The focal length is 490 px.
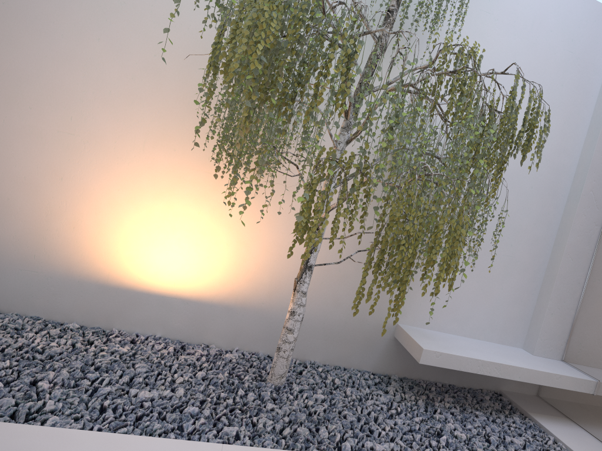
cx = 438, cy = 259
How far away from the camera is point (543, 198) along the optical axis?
4.18m

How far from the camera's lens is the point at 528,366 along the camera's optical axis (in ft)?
11.9

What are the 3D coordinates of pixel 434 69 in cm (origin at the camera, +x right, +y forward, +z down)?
(-5, 244, -94)

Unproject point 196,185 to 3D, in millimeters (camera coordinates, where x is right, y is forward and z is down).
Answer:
(-1632, 3294, -491)

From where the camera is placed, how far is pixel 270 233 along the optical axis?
3.49 meters

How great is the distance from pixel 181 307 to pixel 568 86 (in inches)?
134

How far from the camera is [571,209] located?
415 cm

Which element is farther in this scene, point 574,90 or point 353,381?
point 574,90

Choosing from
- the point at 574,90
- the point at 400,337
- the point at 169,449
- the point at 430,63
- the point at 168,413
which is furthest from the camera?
the point at 574,90

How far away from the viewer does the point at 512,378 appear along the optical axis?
350 cm

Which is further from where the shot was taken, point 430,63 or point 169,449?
point 430,63

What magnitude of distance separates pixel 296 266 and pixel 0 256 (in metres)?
1.72

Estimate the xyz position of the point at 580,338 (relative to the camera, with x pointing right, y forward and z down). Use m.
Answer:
(1.17, 4.07, 0.66)

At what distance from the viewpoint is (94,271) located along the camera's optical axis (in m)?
3.16

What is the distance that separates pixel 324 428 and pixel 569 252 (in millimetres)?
2436

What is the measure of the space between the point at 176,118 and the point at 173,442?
2.14 meters

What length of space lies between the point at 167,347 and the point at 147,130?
4.59 feet

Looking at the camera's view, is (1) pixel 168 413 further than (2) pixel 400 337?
No

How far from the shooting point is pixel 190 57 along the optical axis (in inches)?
125

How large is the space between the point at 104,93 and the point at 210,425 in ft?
7.22

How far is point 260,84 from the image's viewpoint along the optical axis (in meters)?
2.22

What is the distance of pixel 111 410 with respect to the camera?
87.6 inches

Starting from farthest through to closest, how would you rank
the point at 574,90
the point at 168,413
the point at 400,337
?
the point at 574,90
the point at 400,337
the point at 168,413
